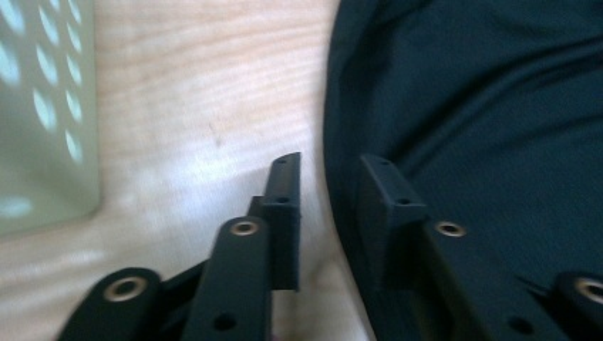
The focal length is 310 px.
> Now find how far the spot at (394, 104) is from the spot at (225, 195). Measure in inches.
3.1 inches
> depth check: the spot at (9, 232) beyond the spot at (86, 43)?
no
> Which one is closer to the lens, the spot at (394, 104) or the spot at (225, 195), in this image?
the spot at (225, 195)
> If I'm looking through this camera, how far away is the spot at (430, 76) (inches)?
5.9 inches
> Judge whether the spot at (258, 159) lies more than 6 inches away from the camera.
no
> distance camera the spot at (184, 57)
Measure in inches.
5.4 inches
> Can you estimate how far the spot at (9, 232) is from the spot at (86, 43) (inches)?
2.9 inches
